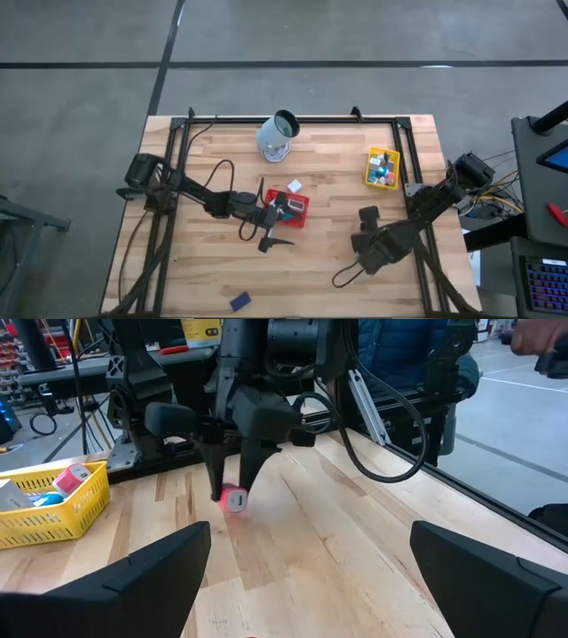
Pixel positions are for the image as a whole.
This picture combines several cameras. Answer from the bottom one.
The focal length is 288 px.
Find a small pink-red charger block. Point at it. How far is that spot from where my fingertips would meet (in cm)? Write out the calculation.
Where the fingertips would meet: pixel (313, 531), depth: about 11.0 cm
Small pink-red charger block: pixel (232, 499), depth: about 33.5 cm
Ahead = object depth - fingertip depth = 33.5 - 11.0 = 22.5 cm
Right of the fingertips: about -7.3 cm
Down from the fingertips: about 0.2 cm
Total distance = sqrt(ahead^2 + right^2 + down^2) = sqrt(22.5^2 + (-7.3)^2 + 0.2^2) = 23.7 cm
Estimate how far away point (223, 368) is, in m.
0.294
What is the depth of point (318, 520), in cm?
32.8
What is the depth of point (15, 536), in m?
0.330
